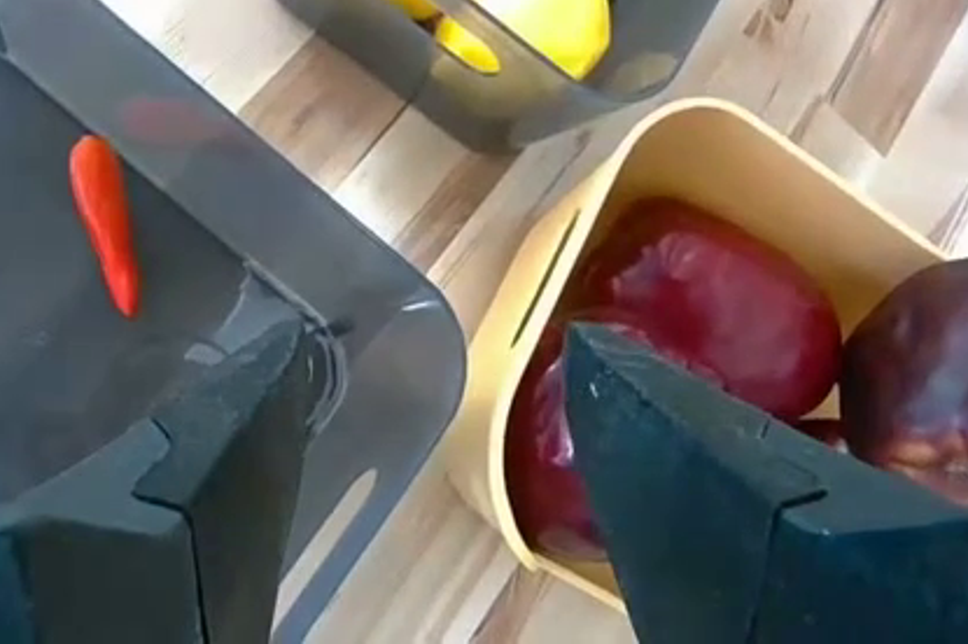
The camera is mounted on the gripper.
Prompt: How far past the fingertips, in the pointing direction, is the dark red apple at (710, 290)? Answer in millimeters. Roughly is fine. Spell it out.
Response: One hundred fifteen millimetres

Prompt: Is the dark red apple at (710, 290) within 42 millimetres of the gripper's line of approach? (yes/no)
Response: No

